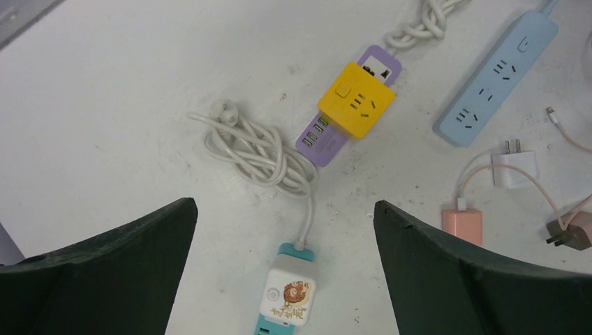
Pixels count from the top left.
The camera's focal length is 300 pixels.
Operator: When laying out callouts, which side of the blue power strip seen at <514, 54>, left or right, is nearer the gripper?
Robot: left
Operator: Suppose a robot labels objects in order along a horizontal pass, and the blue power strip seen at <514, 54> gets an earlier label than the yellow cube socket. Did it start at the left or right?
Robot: right
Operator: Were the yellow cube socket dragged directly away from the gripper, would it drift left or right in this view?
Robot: right
